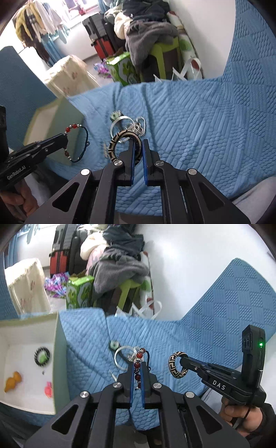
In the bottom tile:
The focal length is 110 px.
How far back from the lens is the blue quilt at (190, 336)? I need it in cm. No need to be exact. 45 cm from the camera.
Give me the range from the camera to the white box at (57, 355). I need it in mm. Looks like 135 mm.
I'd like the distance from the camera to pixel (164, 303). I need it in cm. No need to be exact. Depth: 70 cm.
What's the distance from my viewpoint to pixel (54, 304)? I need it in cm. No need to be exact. I'd say 77 cm.
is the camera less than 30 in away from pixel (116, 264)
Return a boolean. true
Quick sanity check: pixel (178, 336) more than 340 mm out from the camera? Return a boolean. true
